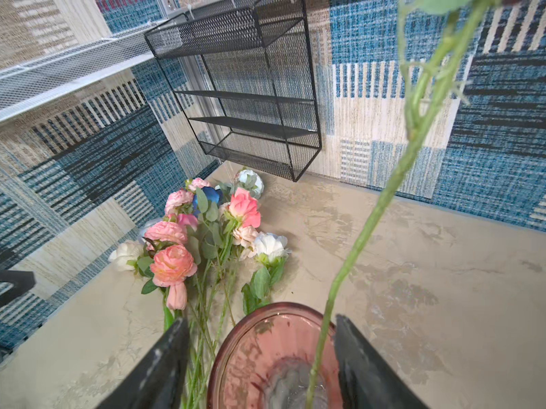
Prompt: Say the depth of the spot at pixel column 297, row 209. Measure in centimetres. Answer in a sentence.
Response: The spot at pixel column 297, row 209 sits about 55.2 cm away.

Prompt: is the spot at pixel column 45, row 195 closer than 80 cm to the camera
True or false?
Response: true

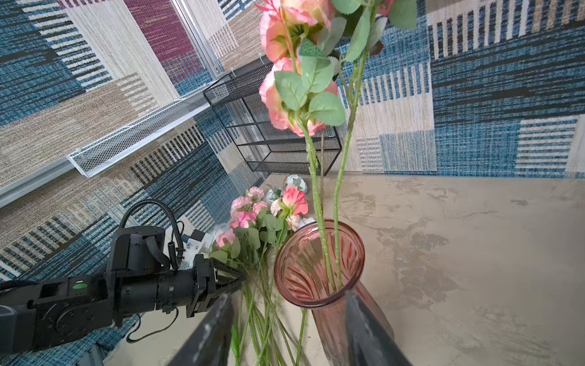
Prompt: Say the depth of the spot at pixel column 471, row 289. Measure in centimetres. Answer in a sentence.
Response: The spot at pixel column 471, row 289 sits about 34.2 cm away.

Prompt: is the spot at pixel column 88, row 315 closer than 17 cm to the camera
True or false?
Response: false

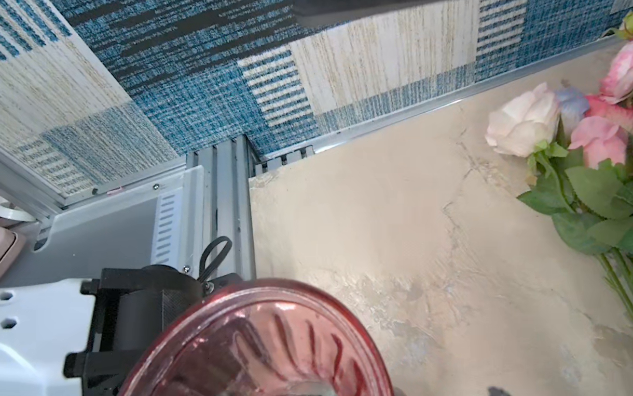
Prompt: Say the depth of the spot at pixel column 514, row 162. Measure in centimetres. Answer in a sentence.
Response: The spot at pixel column 514, row 162 sits about 37.6 cm away.

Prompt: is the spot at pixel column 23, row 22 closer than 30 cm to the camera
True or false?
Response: false

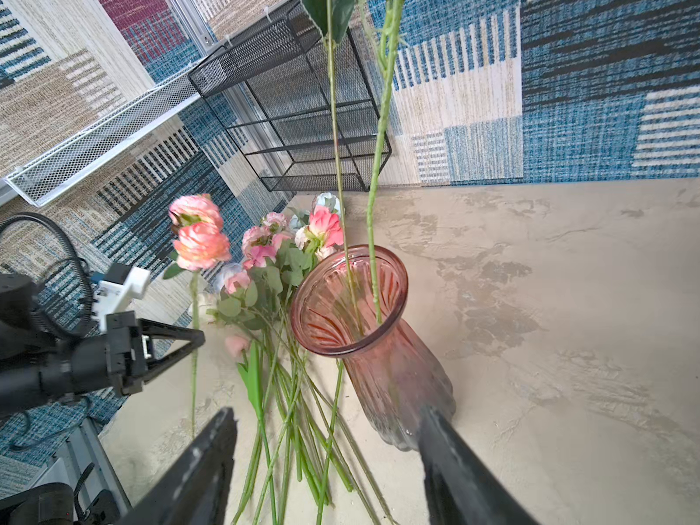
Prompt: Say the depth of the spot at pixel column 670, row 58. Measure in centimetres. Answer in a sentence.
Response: The spot at pixel column 670, row 58 sits about 39.1 cm away.

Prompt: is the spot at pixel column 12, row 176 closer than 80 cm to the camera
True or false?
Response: true

